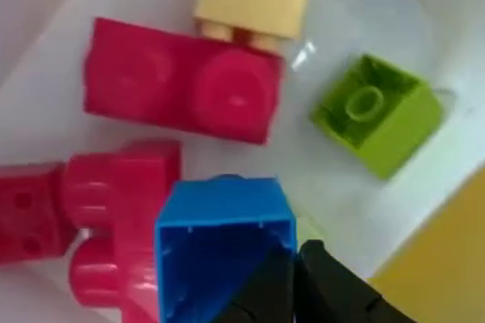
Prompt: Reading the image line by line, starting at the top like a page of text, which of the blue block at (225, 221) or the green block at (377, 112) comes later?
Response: the blue block

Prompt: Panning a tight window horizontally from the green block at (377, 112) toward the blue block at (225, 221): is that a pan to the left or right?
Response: left

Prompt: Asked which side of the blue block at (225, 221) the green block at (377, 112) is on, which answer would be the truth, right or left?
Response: right

